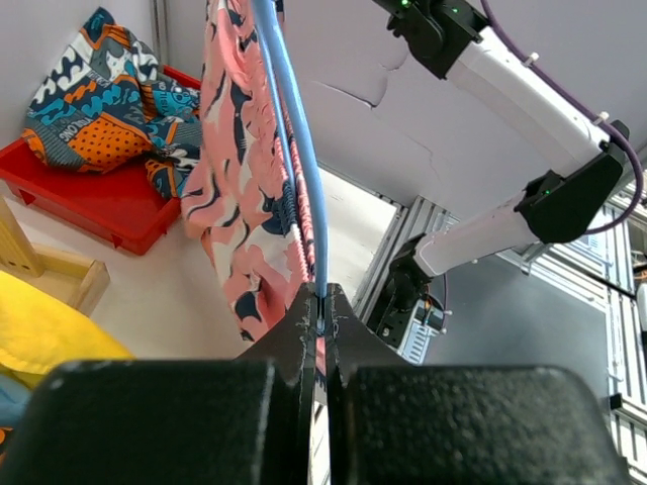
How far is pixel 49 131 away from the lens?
0.704m

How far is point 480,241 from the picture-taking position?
1.883 ft

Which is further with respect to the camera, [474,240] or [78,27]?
[78,27]

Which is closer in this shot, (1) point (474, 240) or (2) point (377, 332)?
(1) point (474, 240)

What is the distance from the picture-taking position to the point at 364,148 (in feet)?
3.115

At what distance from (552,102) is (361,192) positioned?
53.8 cm

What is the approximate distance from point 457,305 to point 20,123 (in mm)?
922

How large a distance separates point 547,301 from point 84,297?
910 millimetres

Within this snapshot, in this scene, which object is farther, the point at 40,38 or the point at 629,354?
the point at 629,354

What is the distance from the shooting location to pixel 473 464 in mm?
29

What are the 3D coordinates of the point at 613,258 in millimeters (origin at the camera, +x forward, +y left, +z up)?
(1034, -763, -44)

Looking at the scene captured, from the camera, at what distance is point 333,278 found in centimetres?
76.8

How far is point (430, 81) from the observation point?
0.785m

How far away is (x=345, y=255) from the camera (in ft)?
2.656

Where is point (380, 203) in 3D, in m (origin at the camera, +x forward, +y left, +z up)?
(0.933, -0.128, 0.091)

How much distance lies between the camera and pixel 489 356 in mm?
754

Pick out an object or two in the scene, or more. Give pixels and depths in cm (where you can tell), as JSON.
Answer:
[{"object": "red bin", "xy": [101, 208]}, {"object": "blue-orange shorts", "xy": [101, 110], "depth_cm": 74.8}, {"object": "hanger wire", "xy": [302, 131]}]

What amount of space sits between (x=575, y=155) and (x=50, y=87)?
0.888m
